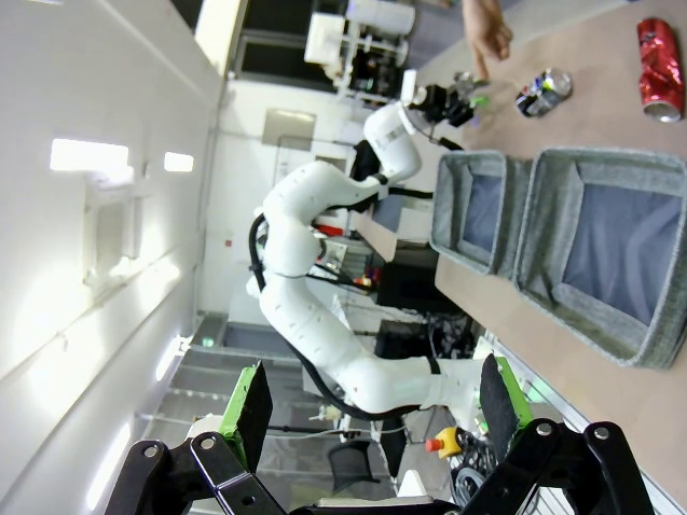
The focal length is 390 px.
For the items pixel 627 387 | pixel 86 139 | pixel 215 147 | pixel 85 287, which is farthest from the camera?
pixel 215 147

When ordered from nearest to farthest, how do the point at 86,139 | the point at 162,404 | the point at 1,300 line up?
the point at 1,300, the point at 86,139, the point at 162,404

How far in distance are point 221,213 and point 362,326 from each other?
335.0 centimetres

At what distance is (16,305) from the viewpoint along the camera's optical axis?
159.6 centimetres

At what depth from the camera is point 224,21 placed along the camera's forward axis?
14.317 ft

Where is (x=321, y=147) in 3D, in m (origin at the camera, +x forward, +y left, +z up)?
(5.644, 0.313, 1.611)

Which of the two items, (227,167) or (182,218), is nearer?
(182,218)

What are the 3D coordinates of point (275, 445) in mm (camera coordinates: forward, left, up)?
(3945, 739, -2040)

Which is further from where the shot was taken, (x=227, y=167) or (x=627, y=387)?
(x=227, y=167)

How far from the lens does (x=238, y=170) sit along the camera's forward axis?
5.526 metres

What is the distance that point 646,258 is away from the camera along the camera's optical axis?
38.2cm

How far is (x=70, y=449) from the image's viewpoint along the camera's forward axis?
2016 mm

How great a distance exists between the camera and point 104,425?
2589 millimetres

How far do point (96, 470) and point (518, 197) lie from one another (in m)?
3.322

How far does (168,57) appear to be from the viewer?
10.807 feet

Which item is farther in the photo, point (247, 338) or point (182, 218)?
point (247, 338)

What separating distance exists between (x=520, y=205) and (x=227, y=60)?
516.6 cm

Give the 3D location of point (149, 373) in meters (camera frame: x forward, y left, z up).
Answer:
(3.719, 2.044, -1.211)

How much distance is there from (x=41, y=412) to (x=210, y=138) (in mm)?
4370

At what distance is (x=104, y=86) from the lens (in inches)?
90.72

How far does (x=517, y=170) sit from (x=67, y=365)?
264.1cm

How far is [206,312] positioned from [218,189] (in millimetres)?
1940

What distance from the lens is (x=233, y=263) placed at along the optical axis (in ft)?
19.170
